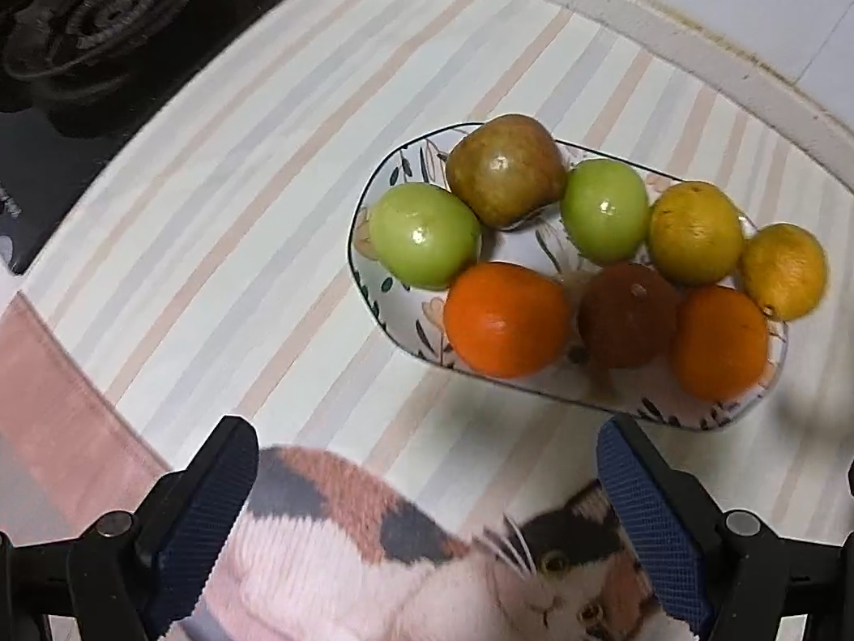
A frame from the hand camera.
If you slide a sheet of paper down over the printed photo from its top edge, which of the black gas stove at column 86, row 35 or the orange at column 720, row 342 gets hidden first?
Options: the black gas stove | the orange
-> the black gas stove
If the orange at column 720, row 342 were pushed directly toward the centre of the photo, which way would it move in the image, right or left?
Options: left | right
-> left
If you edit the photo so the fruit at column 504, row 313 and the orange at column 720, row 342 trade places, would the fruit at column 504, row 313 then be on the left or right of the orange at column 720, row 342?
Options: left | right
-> right
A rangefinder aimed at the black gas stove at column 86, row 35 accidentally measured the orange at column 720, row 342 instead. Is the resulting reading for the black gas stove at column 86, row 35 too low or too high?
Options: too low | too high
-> too low
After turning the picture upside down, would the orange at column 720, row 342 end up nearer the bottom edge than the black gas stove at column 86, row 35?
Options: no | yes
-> no
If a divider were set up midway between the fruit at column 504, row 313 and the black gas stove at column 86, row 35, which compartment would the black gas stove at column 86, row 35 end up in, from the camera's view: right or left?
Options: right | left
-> left
